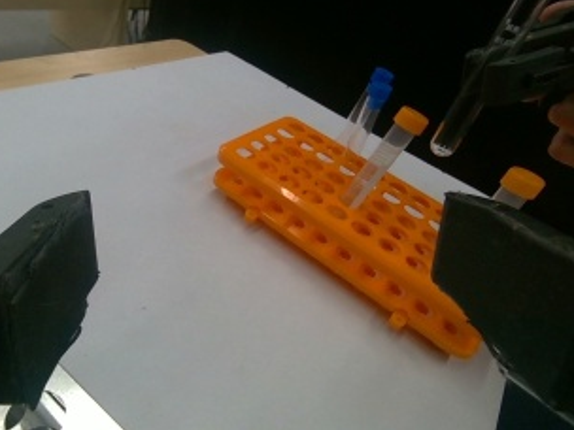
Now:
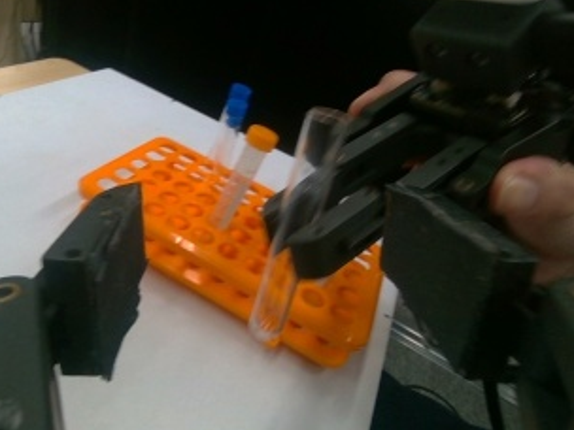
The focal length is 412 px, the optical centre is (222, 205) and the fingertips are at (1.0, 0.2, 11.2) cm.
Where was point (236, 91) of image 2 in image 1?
[380, 74]
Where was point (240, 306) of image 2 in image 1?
[366, 283]
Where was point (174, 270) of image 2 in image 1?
[303, 241]
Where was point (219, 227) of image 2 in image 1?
[351, 205]
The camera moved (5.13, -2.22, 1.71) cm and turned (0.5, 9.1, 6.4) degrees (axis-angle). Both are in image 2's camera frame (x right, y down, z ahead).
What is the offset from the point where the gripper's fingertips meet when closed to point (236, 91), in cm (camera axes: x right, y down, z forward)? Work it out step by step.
Match in image 1: (380, 74)
Lens distortion: small
Corrected for the turn = (380, 74) rotated by (-0.5, -9.1, -6.4) degrees = (294, 71)
Parallax in x = 294 − 236 = 58 px
Pixels from centre = 294 − 222 = 72 px
Depth = (focal length × move right − pixels from centre × move ahead) ÷ parallax = (412 × 5.13 − 72 × 1.71) ÷ 58 = (2113.56 − 123.12) ÷ 58 = 1990.44 ÷ 58 = 34.3 cm
Right of the camera = (x − centre x) × depth ÷ focal length = (236 − 222) × 34.3 ÷ 412 = 1.2 cm
Down from the camera = (y − centre y) × depth ÷ focal length = (91 − 205) × 34.3 ÷ 412 = -9.5 cm
Offset = (right, down, depth) − fingertips = (1.2, -9.5, 34.3) − (1.0, 0.2, 11.2) = (0.2, -9.7, 23.1) cm
Between the fingers? no
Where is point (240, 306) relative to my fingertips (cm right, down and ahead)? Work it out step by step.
Match in image 1: (366, 283)
Lens distortion: small
Corrected for the turn = (366, 283) rotated by (-0.5, -9.1, -6.4) degrees = (304, 271)
Parallax in x = 304 − 240 = 64 px
Pixels from centre = 304 − 222 = 82 px
Depth = (focal length × move right − pixels from centre × move ahead) ÷ parallax = (412 × 5.13 − 82 × 1.71) ÷ 64 = (2113.56 − 140.22) ÷ 64 = 1973.34 ÷ 64 = 30.8 cm
Right of the camera = (x − centre x) × depth ÷ focal length = (240 − 222) × 30.8 ÷ 412 = 1.3 cm
Down from the camera = (y − centre y) × depth ÷ focal length = (306 − 205) × 30.8 ÷ 412 = 7.6 cm
Offset = (right, down, depth) − fingertips = (1.3, 7.6, 30.8) − (1.0, 0.2, 11.2) = (0.3, 7.4, 19.6) cm
Between the fingers? no
